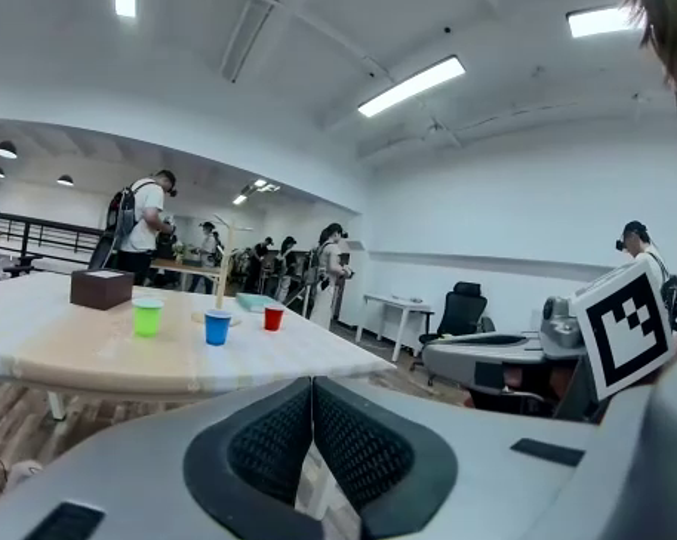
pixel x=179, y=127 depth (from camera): 7.7 ft
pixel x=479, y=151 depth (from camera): 9.9 ft
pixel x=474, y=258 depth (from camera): 10.1 ft
